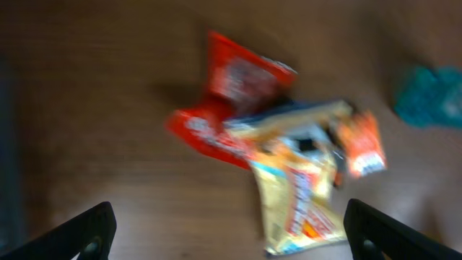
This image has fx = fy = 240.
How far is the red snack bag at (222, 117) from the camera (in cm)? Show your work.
Actual size ≈ 14.2 cm
Endpoints: (205, 153), (253, 53)
Apparent size = √((253 − 205)² + (153 − 53)²) = 111 px
Distance from the camera = focal length × actual size / apparent size = 240 × 14.2 / 111 = 30.7 cm
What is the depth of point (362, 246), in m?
0.084
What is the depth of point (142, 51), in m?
0.327
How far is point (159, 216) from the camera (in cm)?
35.6
